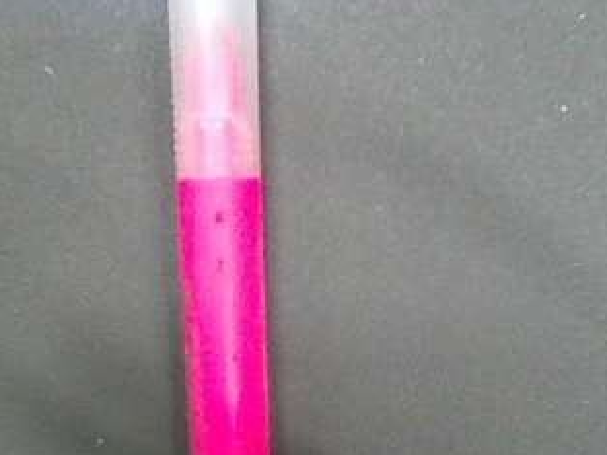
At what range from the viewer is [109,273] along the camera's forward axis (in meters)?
0.151

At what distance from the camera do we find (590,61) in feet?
0.469

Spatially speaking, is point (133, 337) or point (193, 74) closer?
point (193, 74)

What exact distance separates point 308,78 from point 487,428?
0.254 ft

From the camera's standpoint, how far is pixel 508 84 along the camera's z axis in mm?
144

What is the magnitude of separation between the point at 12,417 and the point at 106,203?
1.99 inches

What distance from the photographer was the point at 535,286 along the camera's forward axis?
0.483ft

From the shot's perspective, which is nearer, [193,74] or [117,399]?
[193,74]

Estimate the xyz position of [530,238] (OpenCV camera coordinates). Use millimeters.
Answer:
(43, 2, 146)

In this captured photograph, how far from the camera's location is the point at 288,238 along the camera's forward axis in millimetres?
148

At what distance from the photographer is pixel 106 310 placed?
151mm

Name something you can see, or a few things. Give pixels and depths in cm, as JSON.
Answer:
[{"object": "pink marker", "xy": [224, 399], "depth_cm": 13.3}]

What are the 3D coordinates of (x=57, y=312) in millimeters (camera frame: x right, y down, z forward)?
(-50, 17, 152)

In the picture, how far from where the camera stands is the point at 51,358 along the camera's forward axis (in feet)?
0.501

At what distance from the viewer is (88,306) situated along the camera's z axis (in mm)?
151

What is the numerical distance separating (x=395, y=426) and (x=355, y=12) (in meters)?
0.080

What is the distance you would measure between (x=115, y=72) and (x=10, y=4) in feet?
0.076
